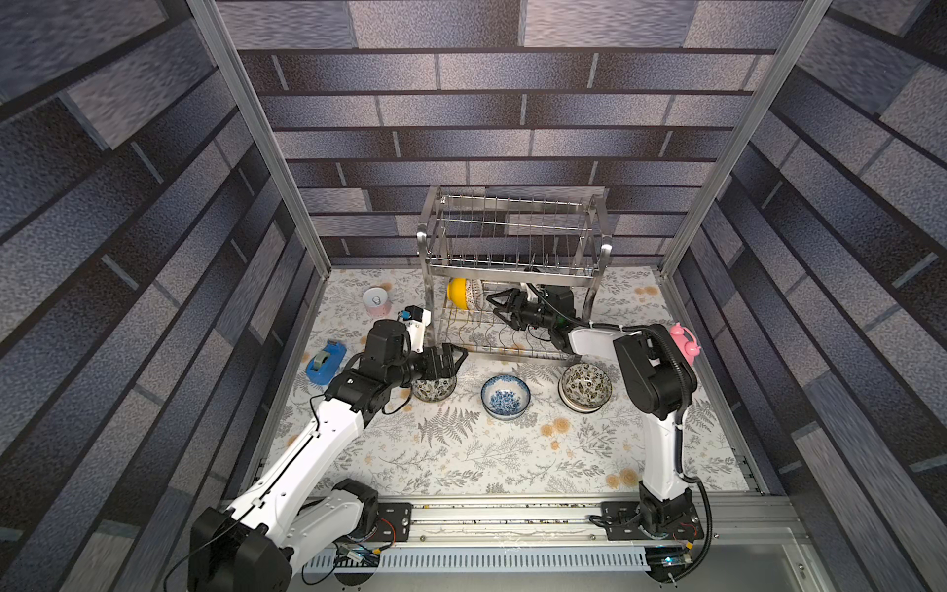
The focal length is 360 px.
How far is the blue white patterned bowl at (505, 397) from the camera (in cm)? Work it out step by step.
Opposite edges: (481, 397), (529, 397)
Actual size ~ 12.0 cm
Size in the image = 529 - 481 = 48 px
Distance = focal length * actual size / size in the image = 360 * 12.0 / 48 = 90.0 cm
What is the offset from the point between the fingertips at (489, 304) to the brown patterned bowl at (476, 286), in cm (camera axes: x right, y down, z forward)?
-3.7, -5.3, 15.2
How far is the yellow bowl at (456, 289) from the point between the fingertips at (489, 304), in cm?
12.0
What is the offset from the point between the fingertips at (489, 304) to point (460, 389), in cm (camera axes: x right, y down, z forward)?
-7.8, 22.7, -0.7
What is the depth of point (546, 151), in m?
0.970
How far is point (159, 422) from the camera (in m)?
0.623
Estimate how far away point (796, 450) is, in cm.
75.9
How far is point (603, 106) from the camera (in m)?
0.878
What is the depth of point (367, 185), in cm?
103.7
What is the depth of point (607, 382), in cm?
86.3
